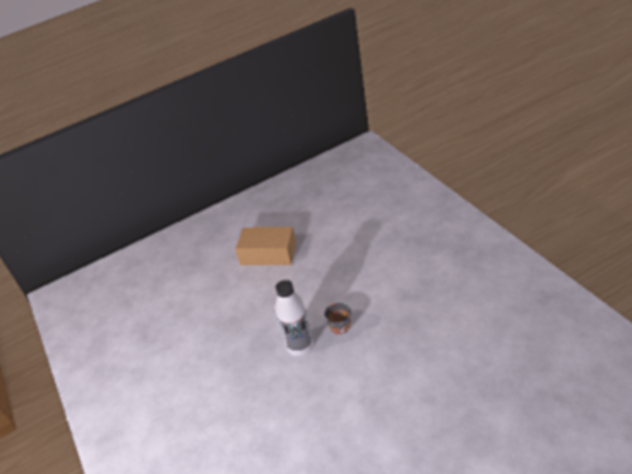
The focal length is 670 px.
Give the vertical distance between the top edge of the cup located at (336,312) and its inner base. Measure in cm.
3 centimeters

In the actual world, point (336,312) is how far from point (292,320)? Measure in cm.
13 centimeters

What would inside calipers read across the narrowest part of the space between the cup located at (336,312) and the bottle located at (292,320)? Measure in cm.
3 centimeters

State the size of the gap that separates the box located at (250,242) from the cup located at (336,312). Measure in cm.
17 centimeters

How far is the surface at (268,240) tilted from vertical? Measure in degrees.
89 degrees

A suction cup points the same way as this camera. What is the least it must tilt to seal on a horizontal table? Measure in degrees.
48 degrees

